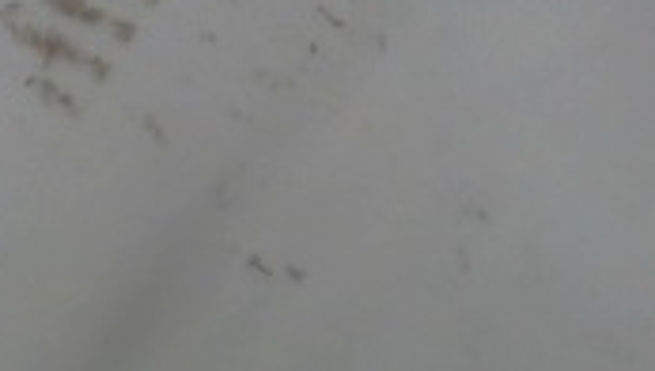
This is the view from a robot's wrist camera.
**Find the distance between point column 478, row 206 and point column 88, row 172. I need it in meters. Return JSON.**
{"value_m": 0.109}

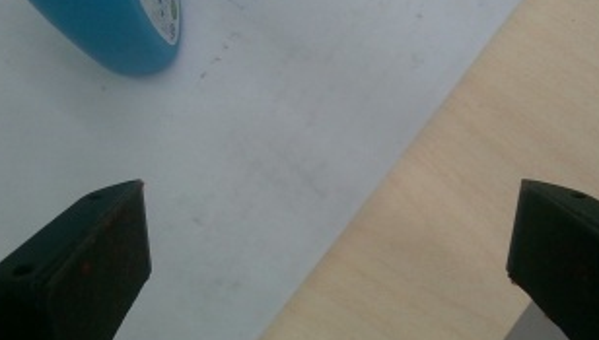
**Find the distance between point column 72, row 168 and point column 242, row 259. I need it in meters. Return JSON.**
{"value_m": 0.122}

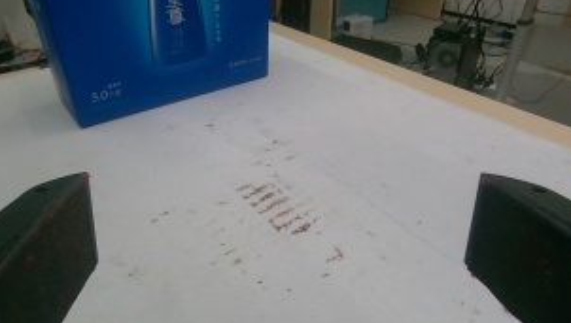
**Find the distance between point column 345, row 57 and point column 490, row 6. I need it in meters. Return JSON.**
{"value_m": 1.995}

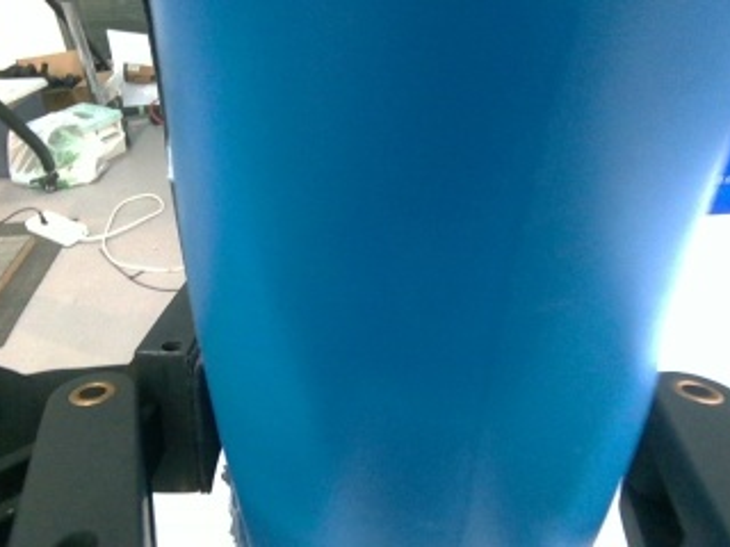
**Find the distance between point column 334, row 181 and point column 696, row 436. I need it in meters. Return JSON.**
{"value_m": 0.060}

